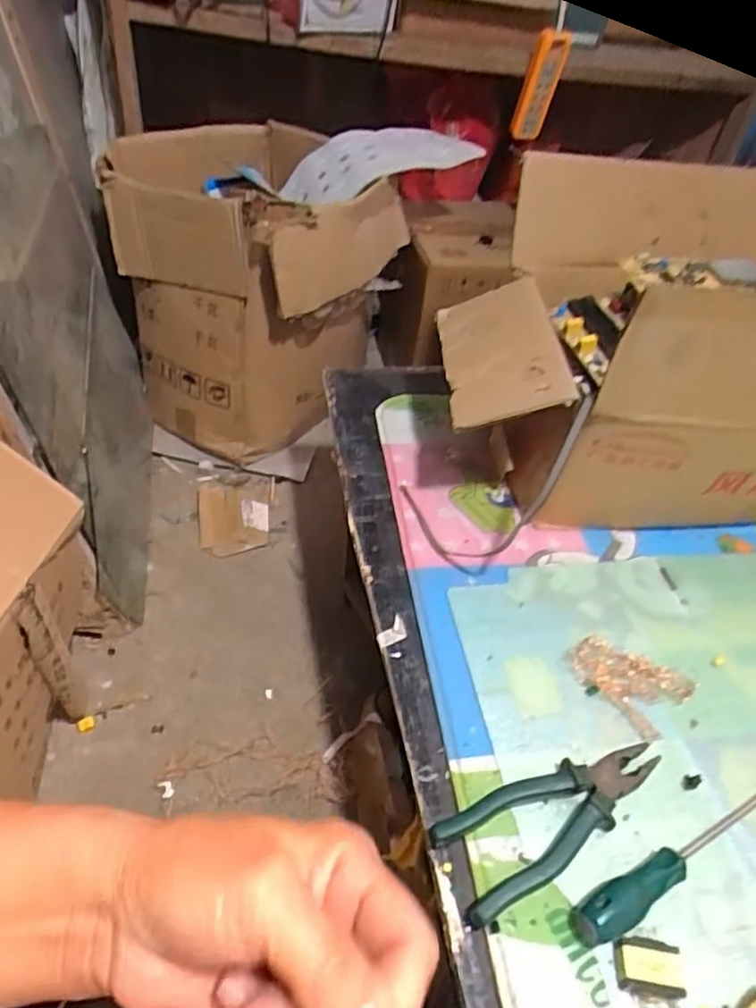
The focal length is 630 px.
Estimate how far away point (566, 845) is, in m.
0.480
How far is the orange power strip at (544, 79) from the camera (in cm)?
129.7
